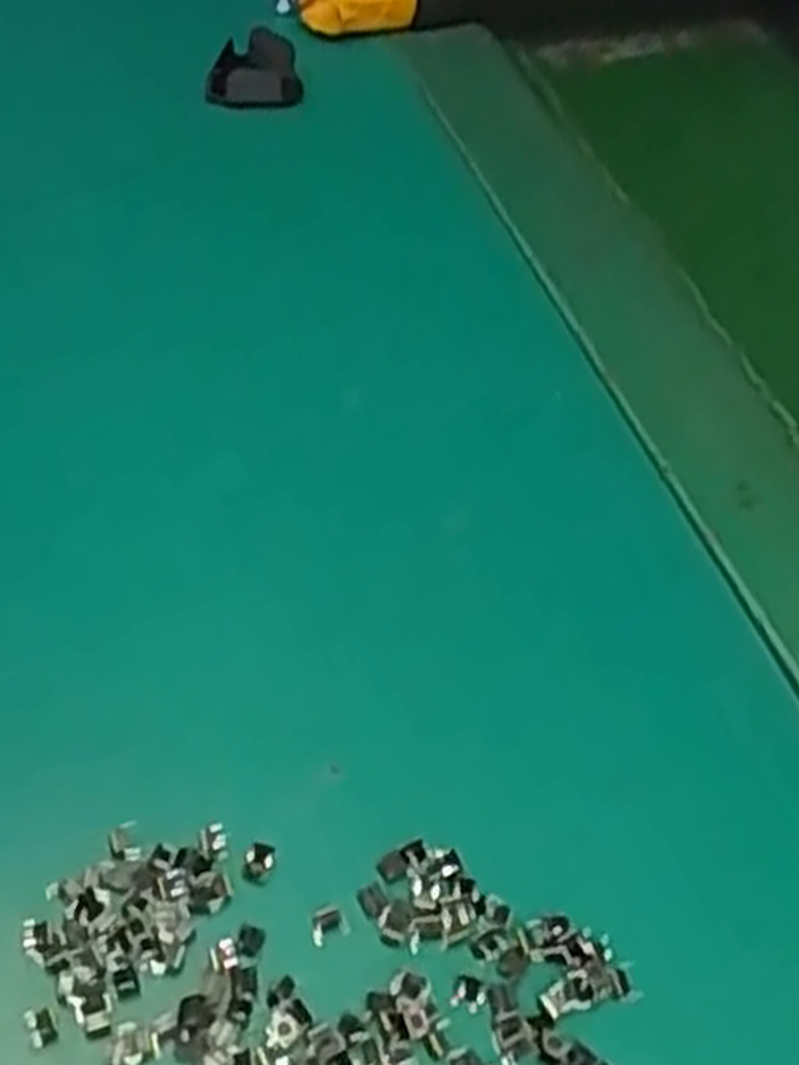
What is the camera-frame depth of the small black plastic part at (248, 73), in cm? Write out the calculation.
Opposite edges: (205, 84), (303, 84)
True span parallel to the image plane ≈ 4.2 cm
Span in pixels = 303 - 205 = 98 px
Focal length ≈ 1220 px
Distance = focal length · true span / span in pixels = 1220 · 4.2 / 98 = 52.3 cm
